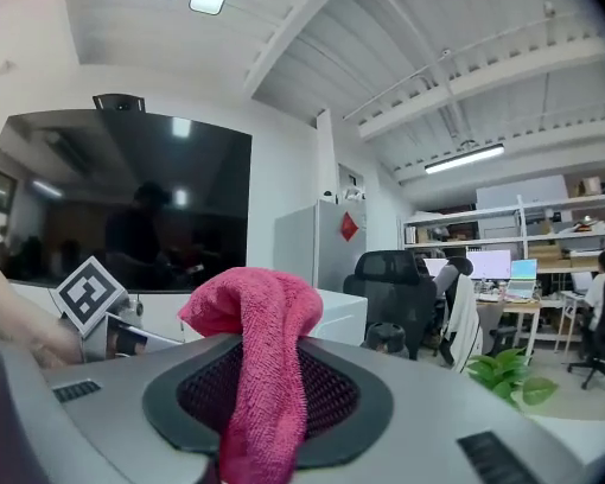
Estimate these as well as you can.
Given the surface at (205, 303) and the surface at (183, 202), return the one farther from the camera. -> the surface at (183, 202)
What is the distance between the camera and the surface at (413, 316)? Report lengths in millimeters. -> about 823 mm
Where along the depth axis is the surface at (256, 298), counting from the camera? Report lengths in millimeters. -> about 92 mm
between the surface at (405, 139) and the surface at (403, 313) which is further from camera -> the surface at (405, 139)
